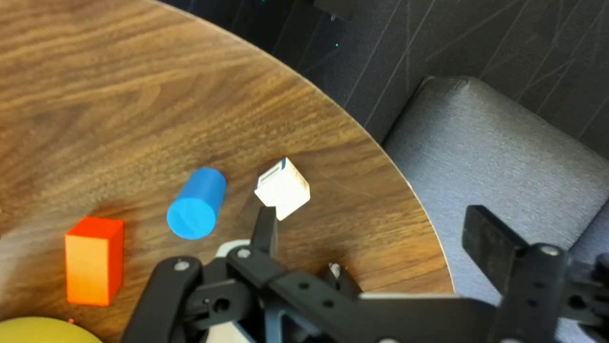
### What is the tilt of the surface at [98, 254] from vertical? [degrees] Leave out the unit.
88

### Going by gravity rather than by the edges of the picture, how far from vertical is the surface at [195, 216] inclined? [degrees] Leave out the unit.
89

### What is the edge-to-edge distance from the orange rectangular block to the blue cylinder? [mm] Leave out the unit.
64

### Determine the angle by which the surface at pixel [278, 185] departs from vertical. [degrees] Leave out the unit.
87

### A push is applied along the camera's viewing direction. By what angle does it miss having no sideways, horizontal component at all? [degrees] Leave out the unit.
20

